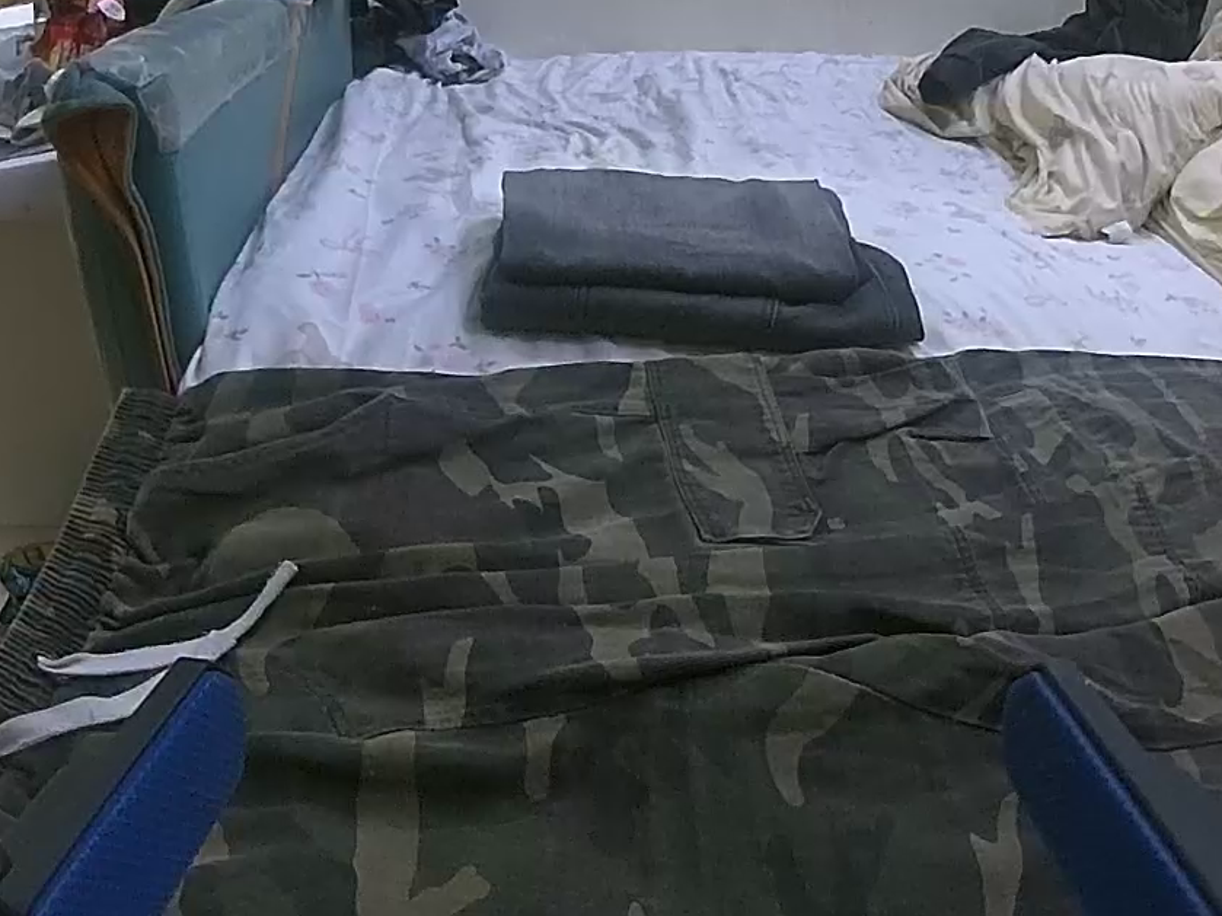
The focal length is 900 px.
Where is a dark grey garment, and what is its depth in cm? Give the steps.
Position in the image: (571, 226)
Edge pixels: (502, 224), (853, 243)
Size in the image = sqrt((853 - 502)^2 + (243 - 224)^2) = 352 px
Actual size ≈ 26.7 cm
Distance = focal length * actual size / size in the image = 900 * 26.7 / 352 = 68.3 cm
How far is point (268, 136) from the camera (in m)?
0.775
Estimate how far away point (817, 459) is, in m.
0.534
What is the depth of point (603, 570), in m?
0.415
